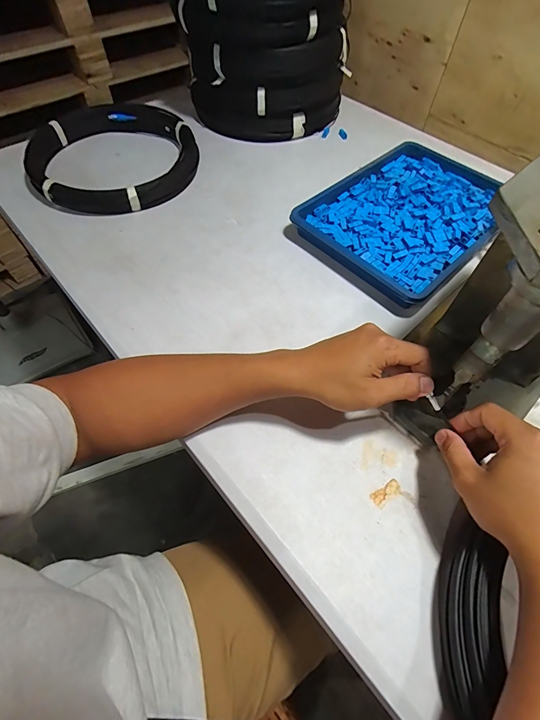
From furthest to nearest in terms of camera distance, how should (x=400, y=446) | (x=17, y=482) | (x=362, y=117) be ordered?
(x=362, y=117), (x=400, y=446), (x=17, y=482)

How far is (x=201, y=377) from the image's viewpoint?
0.329m

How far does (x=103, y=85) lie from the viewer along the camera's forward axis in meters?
1.154

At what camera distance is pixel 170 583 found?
1.346 feet

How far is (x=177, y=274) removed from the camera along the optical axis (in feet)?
1.591

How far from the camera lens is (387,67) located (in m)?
0.797

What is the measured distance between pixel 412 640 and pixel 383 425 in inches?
7.34

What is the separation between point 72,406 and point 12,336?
117.2cm

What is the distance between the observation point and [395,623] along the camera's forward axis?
0.286 meters

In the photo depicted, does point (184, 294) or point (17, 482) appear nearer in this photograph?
point (17, 482)

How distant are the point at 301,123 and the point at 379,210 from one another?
268 millimetres

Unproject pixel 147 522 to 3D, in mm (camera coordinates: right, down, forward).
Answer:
(-343, 455, 963)

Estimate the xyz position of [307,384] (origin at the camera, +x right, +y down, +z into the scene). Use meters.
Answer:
(0.034, 0.022, 0.312)

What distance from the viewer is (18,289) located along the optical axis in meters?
1.379

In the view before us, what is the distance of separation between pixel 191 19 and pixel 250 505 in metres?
0.740

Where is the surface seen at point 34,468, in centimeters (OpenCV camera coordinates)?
(-18.2, 8.4, 26.6)

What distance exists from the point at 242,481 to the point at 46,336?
123.3cm

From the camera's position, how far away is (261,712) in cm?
38.1

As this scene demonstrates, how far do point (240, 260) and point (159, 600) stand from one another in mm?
446

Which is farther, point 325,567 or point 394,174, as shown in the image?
point 394,174

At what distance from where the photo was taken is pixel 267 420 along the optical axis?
0.377 metres

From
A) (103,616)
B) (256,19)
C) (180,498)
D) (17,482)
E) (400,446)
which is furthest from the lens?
(180,498)

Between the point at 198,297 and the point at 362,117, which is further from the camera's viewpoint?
the point at 362,117
